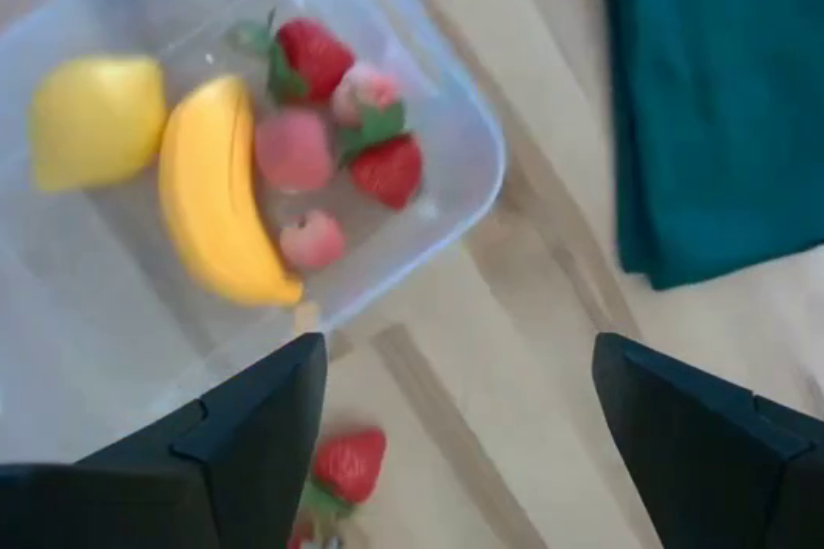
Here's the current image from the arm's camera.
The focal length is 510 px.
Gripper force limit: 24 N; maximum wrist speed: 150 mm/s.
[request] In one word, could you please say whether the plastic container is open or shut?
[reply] Open
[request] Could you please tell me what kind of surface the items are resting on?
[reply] A light wooden surface
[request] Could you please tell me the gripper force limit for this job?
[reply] 24 N
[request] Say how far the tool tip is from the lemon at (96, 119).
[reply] Roughly 7 in.
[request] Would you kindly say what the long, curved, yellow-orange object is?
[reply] A banana
